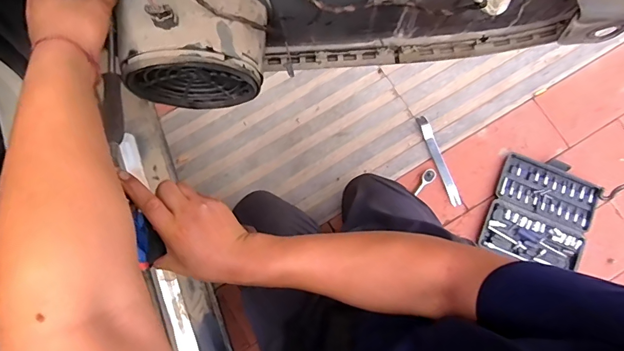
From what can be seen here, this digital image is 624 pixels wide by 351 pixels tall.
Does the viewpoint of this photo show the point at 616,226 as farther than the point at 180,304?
Yes

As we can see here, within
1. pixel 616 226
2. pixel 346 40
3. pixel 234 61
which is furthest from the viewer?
pixel 616 226

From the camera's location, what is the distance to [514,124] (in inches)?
40.46

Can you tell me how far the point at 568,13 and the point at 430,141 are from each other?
1.537 ft

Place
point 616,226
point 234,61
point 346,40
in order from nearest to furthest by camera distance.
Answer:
point 234,61 < point 346,40 < point 616,226

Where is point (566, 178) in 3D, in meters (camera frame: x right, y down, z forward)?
(0.627, 0.007, 0.995)

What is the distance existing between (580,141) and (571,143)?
2.3 cm

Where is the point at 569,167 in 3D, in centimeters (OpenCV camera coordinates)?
(63.2, -2.0, 99.1)

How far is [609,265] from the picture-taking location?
97.2 centimetres

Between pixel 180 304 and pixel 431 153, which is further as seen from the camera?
pixel 431 153

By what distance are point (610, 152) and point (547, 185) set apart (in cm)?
19.1

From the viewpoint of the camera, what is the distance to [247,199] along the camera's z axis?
77.5 centimetres

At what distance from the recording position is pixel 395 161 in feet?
3.26

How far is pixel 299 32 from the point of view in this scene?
0.57 m

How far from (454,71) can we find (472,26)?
1.473 ft

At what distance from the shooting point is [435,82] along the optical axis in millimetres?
1020

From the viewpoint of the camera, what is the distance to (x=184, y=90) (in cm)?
53.2

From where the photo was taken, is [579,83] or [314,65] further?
[579,83]

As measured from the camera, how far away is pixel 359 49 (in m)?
0.62

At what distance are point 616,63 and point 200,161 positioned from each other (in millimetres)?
1113

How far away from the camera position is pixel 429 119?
102.2 cm

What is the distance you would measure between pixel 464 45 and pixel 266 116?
1.692 ft

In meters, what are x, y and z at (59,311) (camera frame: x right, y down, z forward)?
(-0.137, 0.074, 0.219)
